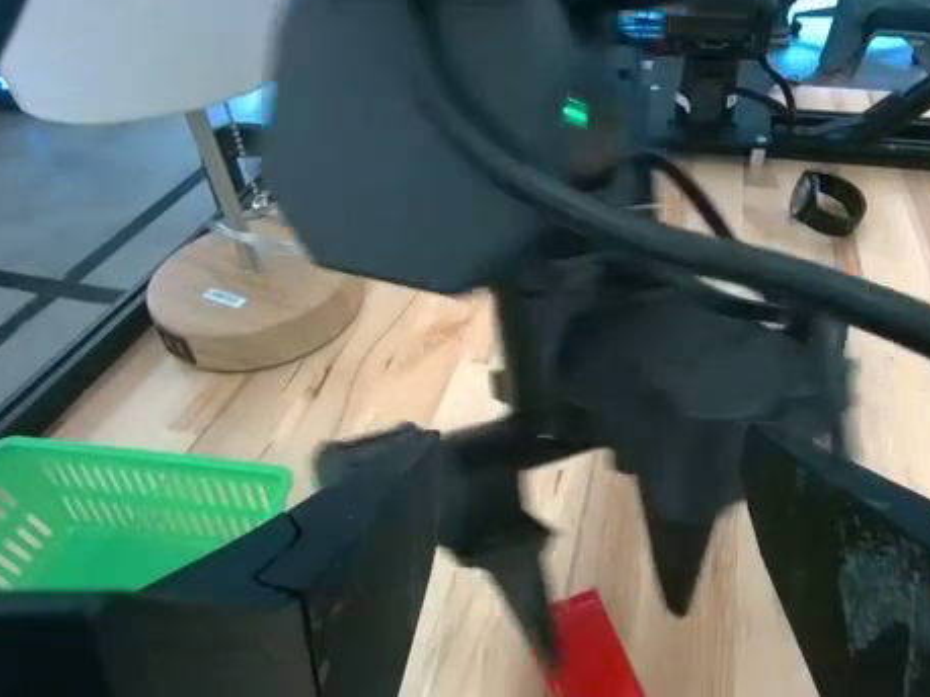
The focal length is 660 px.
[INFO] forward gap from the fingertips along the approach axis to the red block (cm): 12
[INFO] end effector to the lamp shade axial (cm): 23
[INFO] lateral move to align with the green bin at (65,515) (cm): left 25
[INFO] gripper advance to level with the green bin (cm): 18
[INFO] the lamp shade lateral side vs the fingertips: left
